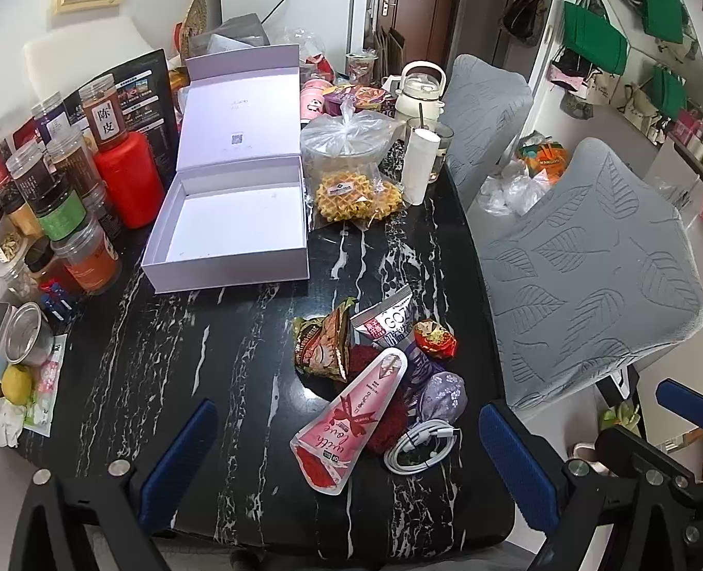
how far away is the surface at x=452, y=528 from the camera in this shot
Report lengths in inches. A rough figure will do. approximately 10 inches
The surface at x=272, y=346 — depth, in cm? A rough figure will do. approximately 35 centimetres
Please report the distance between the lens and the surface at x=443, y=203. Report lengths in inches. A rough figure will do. approximately 21 inches
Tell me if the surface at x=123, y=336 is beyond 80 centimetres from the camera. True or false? false
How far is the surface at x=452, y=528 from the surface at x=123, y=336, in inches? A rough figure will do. approximately 18 inches
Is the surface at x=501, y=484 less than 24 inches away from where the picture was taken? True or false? true
